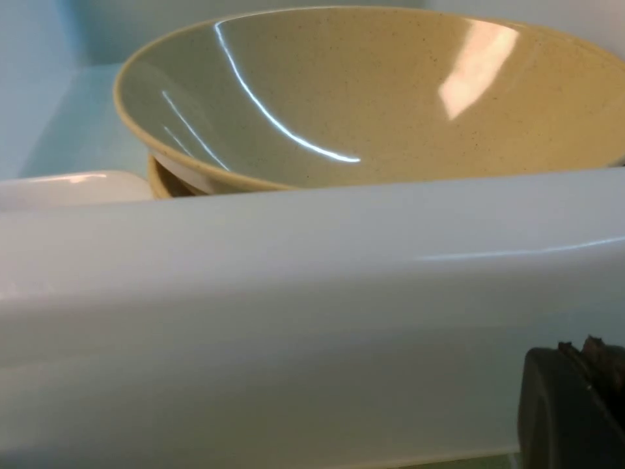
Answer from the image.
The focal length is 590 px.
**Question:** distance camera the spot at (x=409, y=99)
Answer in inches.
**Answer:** 13.6 in

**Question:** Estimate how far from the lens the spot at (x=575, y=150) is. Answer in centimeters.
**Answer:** 26.3 cm

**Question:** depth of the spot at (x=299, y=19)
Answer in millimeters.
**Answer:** 336 mm

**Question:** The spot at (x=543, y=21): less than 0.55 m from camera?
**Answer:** yes

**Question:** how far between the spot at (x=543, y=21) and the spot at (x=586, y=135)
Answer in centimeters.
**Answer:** 12.2 cm

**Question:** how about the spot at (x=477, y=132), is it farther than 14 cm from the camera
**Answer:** yes

